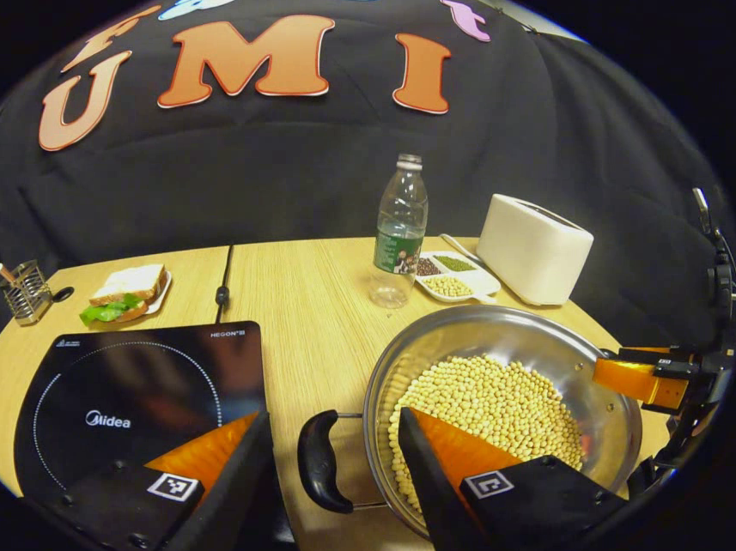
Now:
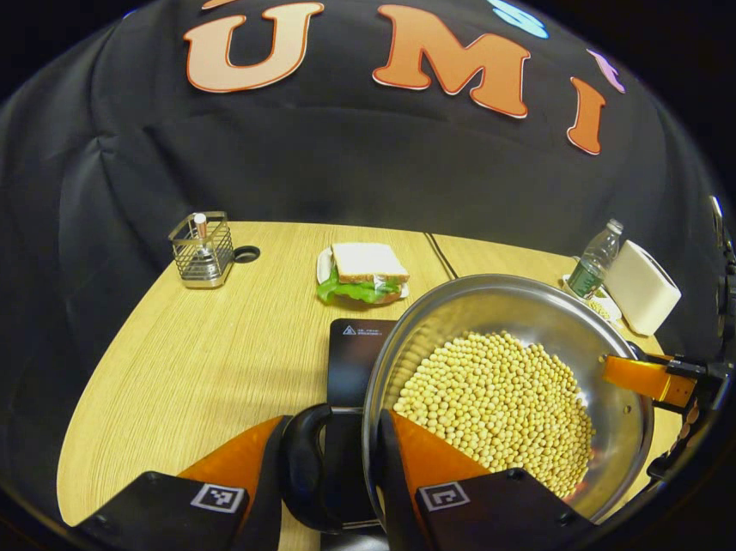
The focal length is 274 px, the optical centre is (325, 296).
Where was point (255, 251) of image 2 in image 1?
[71, 290]
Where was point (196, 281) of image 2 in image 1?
[22, 318]
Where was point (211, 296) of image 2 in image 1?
[33, 330]
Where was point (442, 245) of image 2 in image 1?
[242, 252]
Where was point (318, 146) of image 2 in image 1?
[121, 182]
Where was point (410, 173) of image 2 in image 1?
[204, 187]
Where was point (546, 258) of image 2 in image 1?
hidden
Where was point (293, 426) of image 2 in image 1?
on the gripper
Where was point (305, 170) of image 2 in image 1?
[116, 207]
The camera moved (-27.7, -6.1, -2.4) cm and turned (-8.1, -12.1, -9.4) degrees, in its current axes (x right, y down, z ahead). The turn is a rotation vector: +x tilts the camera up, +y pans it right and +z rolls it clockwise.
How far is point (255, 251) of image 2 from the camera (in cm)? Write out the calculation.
Same point in image 1: (71, 290)
Lens distortion: too large to triangulate
Estimated depth ≈ 49.1 cm
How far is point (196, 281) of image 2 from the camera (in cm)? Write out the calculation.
Same point in image 1: (22, 318)
Lens distortion: too large to triangulate
Estimated depth ≈ 38.4 cm
